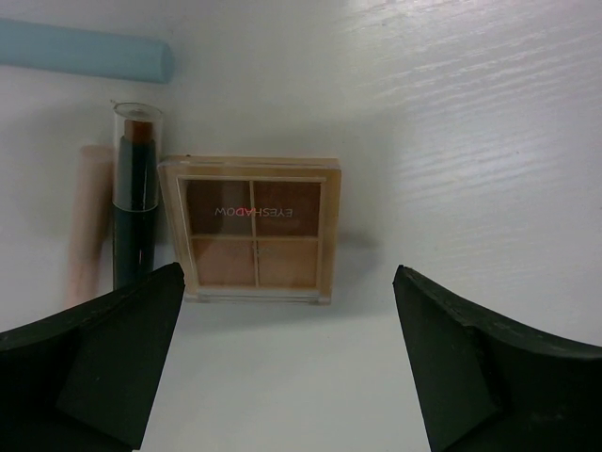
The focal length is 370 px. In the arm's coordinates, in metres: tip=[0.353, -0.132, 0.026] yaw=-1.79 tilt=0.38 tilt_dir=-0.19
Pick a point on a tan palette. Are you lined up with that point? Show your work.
Tan palette: at (254, 220)
Spot straight below the gripper: (289, 254)
Error right in the image ≈ -0.014 m
Error up in the image ≈ 0.017 m
Image right, in the arm's axes = (cos(yaw), sin(yaw)) = (cos(-1.79), sin(-1.79)) = (-0.217, -0.976)
Image up, in the arm's axes = (-sin(yaw), cos(yaw)) = (0.976, -0.217)
Move = error right × image right + error up × image up = -0.014 × (-0.217, -0.976) + 0.017 × (0.976, -0.217) = (0.020, 0.010) m
Target = tip + move = (0.353, -0.132) + (0.020, 0.010) = (0.373, -0.122) m
Length of the move = √(0.020² + 0.010²) = 0.022 m
Lined up (within 0.02 m)? 0.022 ≥ 0.02, so no
